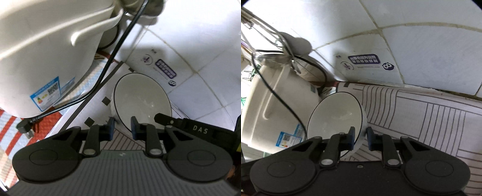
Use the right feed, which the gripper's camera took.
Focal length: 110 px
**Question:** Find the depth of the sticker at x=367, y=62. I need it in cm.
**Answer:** That's 18.6 cm.

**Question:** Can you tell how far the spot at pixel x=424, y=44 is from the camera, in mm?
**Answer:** Roughly 101 mm.

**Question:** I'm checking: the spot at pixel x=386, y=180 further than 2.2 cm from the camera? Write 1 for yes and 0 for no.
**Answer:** 1

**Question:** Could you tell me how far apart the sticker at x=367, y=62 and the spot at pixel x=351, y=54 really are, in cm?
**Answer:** Approximately 3.1 cm.

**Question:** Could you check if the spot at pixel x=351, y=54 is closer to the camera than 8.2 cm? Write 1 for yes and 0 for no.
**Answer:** 0

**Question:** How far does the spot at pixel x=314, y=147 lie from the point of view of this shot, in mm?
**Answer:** It's roughly 72 mm from the lens.

